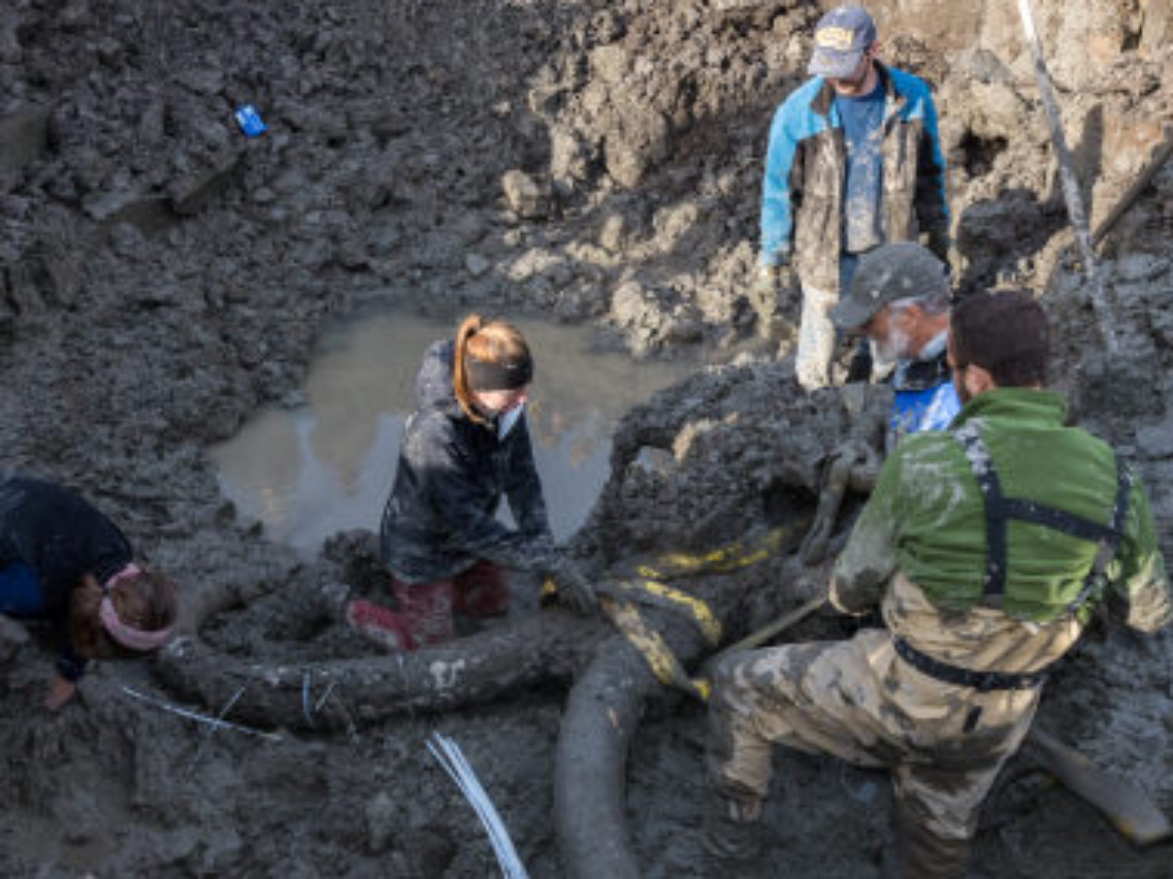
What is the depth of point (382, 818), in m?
3.734
